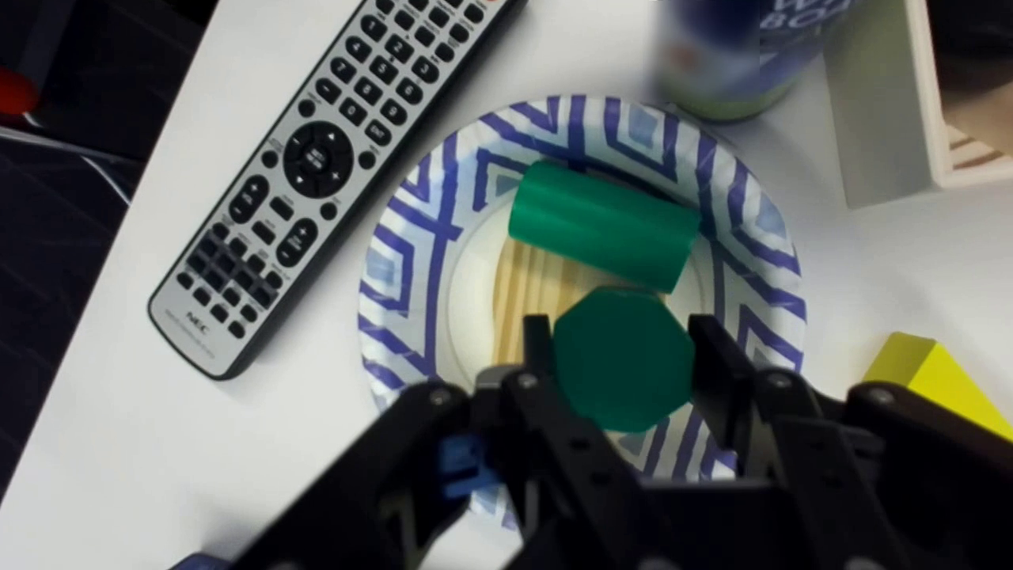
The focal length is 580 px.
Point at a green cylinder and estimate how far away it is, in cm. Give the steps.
Position in the image: (605, 226)
Edge pixels: (515, 196), (689, 255)
Apparent size = √((689 − 515)² + (255 − 196)²) = 184 px
Physical size ≈ 6.2 cm
Distance from the camera = focal length × physical size ÷ apparent size = 580 × 6.2 ÷ 184 = 19.5 cm
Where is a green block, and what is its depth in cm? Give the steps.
Position in the image: (624, 373)
Edge pixels: (577, 303), (667, 416)
Apparent size = √((667 − 577)² + (416 − 303)²) = 144 px
Physical size ≈ 4.0 cm
Distance from the camera = focal length × physical size ÷ apparent size = 580 × 4.0 ÷ 144 = 16.1 cm
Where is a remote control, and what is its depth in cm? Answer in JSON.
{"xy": [320, 158], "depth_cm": 22.7}
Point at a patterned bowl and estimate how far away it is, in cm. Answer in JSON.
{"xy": [403, 301], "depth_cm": 21.6}
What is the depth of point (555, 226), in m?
0.201
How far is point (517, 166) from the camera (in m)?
0.212
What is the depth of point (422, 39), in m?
0.220
